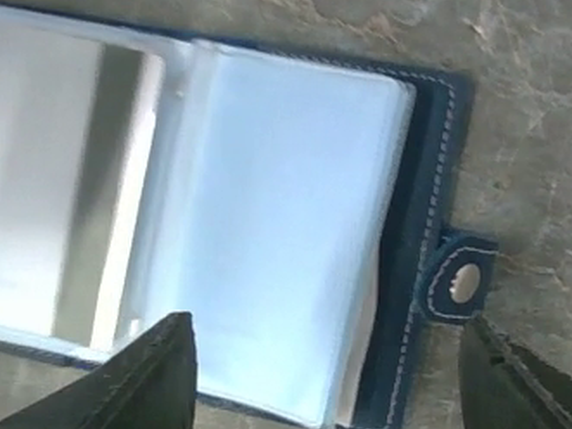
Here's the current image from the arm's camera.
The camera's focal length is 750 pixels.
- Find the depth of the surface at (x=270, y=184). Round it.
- About 20 cm
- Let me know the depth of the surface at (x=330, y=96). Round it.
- About 20 cm
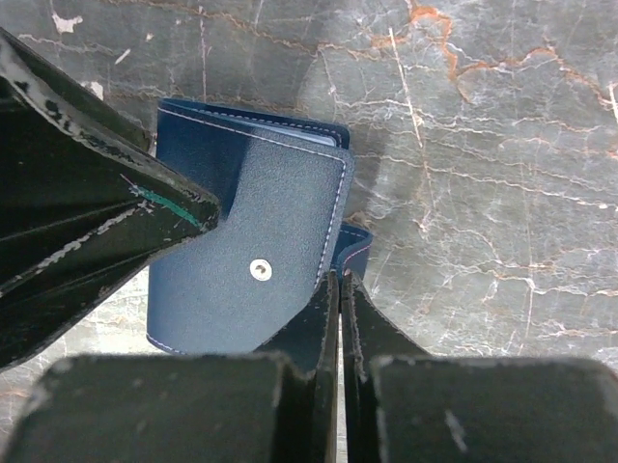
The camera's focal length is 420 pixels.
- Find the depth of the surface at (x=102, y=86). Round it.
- About 17 cm
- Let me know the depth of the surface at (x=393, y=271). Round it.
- About 19 cm
